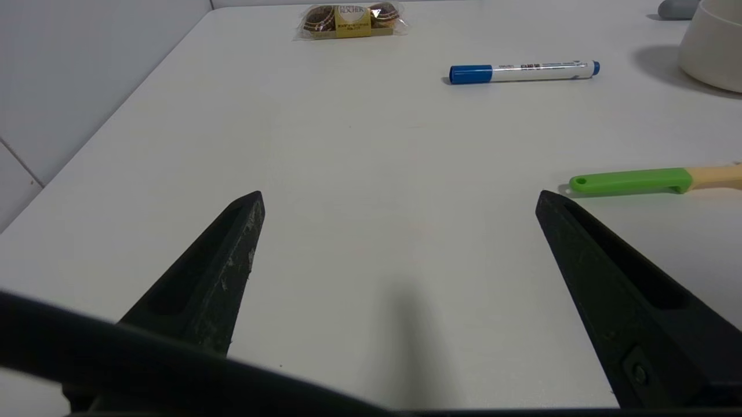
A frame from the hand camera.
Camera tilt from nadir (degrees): 44
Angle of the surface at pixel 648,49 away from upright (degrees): 90
